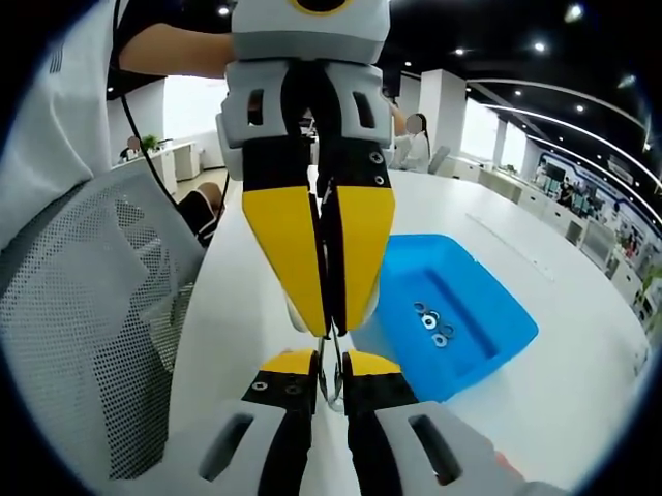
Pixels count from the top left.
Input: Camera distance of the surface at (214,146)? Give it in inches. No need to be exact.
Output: 141
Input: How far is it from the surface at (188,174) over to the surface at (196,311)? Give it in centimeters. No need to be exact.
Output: 424
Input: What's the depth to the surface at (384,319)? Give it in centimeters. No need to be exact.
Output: 18
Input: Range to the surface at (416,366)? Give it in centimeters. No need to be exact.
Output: 13
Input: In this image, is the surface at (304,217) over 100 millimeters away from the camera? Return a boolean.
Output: False
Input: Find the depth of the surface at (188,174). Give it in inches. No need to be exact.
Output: 127
